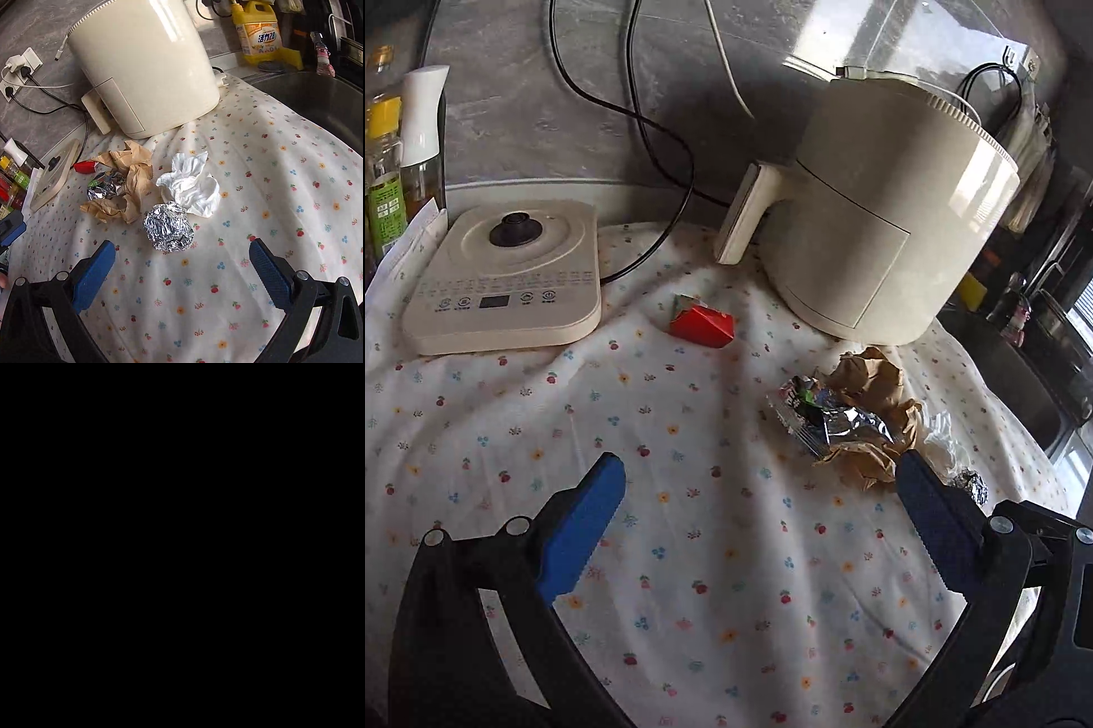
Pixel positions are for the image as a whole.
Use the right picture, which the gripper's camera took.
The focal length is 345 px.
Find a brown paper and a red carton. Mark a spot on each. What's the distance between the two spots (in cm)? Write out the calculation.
Brown paper: at (871, 372), depth ~ 23.4 cm
Red carton: at (702, 324), depth ~ 25.7 cm
Offset across the image ~ 12.6 cm
Depth offset = 25.7 - 23.4 = 2.3 cm
Straight-line distance = sqrt(offset across the image**2 + depth offset**2) = sqrt(12.6**2 + 2.3**2) = 12.8 cm
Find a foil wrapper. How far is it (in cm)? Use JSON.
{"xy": [826, 422], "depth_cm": 21.7}
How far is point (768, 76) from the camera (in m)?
0.315
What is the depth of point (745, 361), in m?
0.269
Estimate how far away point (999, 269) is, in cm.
64.1
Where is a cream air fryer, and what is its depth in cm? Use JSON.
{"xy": [876, 223], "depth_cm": 25.5}
